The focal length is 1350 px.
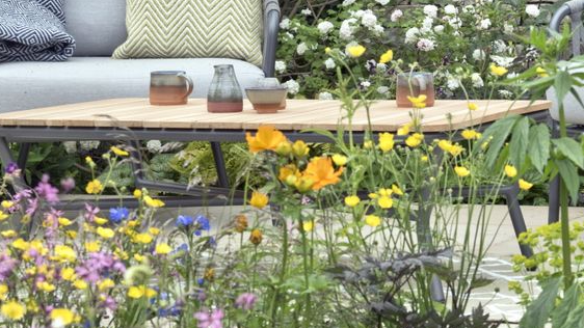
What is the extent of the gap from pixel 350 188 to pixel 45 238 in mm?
557

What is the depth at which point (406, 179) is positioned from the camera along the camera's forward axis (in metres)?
2.27

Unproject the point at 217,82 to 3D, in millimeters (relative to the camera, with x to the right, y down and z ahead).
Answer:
(-182, -201, 3337)

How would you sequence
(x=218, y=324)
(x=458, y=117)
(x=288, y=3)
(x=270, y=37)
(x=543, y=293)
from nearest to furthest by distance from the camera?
(x=218, y=324) < (x=543, y=293) < (x=458, y=117) < (x=270, y=37) < (x=288, y=3)

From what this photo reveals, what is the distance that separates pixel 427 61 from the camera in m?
5.19

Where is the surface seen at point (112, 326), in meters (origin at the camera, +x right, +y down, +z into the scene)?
(-0.22, 0.20, 1.72)

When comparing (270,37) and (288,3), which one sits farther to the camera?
(288,3)

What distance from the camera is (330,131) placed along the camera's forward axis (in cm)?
298

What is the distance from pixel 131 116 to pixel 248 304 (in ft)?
5.89

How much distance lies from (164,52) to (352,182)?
8.83 feet

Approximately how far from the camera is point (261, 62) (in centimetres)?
446

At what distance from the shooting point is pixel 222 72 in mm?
3365

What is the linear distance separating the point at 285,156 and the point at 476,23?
3736 mm

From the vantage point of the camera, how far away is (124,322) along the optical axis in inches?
64.6

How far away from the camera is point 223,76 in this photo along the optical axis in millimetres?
3347

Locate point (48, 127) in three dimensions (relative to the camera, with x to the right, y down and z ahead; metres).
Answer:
(-0.60, -0.09, 3.37)

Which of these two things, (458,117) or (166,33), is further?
(166,33)

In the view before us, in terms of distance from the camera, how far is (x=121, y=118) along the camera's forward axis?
317cm

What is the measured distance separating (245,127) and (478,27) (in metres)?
2.36

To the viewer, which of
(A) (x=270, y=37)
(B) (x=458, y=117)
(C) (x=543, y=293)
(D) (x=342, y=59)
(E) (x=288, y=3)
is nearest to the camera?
(C) (x=543, y=293)

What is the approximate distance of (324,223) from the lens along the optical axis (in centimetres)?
183

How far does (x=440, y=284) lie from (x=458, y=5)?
10.6 feet

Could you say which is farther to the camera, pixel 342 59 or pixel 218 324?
pixel 342 59
